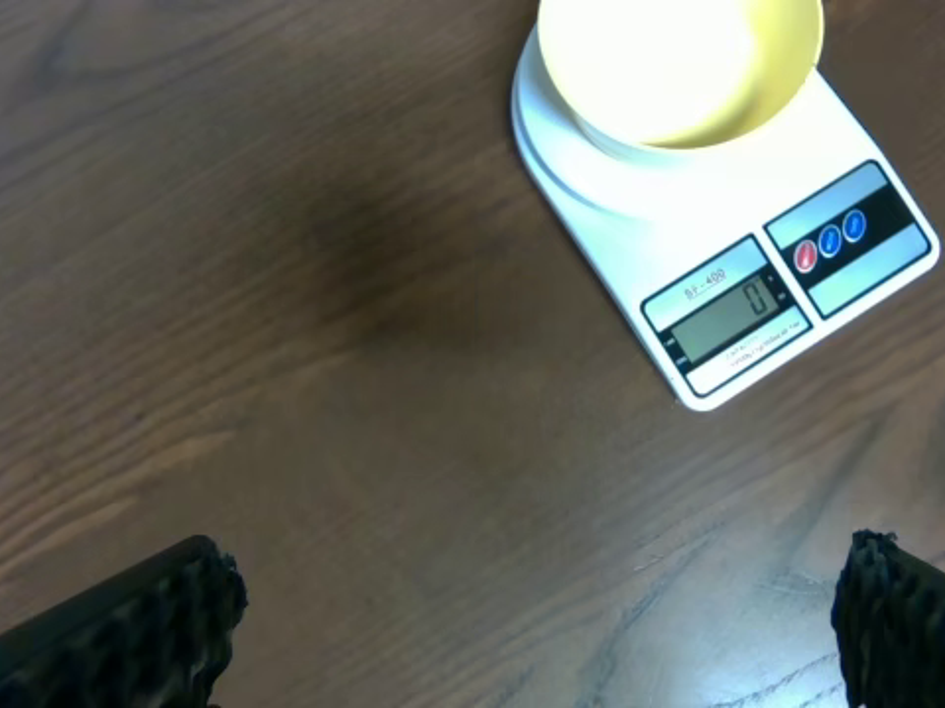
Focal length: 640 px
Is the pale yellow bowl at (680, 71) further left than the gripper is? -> no
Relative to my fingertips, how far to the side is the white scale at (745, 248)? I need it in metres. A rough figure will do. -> 0.10m to the right
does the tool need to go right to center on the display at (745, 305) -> yes
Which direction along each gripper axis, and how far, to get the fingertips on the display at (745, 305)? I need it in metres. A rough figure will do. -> 0.10m to the right, 0.04m down, 0.22m forward
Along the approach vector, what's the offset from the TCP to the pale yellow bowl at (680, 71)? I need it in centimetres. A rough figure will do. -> ~26cm
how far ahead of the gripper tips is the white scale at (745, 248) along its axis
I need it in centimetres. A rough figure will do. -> ~23cm
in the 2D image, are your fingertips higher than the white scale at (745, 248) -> no
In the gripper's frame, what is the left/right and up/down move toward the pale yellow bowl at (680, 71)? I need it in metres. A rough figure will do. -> 0.07m to the right, 0.06m up
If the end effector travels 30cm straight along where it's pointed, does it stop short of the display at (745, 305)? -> no
